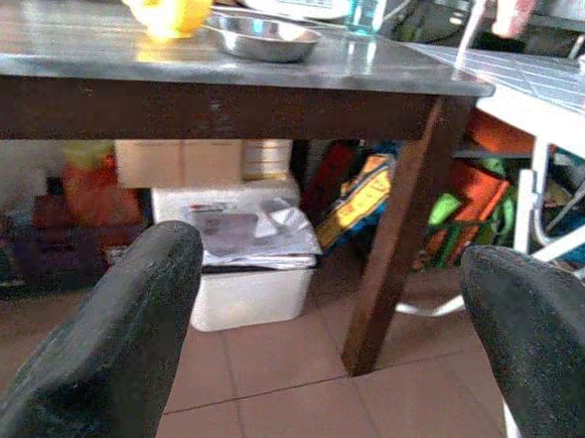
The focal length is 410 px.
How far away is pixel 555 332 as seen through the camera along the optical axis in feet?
0.22

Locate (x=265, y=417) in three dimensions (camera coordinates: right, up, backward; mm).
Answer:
(-60, -439, -896)

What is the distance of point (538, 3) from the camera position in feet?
3.16

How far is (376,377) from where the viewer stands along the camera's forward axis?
3.311 feet

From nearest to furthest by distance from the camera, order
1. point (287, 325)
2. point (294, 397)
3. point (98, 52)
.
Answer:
point (98, 52)
point (294, 397)
point (287, 325)

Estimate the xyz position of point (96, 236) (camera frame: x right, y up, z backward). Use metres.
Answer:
(-0.509, -0.044, -1.072)

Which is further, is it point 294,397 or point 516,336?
point 294,397

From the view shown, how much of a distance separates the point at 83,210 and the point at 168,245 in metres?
1.10

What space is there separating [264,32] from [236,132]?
0.16 meters

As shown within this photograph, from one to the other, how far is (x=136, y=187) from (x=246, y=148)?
296 millimetres

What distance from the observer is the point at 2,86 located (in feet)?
1.41

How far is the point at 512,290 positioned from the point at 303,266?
0.91m

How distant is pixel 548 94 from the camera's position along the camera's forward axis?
1.911ft

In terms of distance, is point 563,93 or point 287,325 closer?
point 563,93

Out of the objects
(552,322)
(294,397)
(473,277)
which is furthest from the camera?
(294,397)

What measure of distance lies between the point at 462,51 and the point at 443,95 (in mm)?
328

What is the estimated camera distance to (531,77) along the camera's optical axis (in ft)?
2.26

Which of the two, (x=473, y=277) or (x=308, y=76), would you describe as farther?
(x=308, y=76)

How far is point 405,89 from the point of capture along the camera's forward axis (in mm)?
551

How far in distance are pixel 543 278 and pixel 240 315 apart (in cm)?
103.1

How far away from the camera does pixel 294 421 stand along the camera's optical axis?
2.939 ft

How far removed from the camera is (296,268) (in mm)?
986

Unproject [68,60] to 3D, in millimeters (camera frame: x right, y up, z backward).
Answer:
(-230, 163, -428)
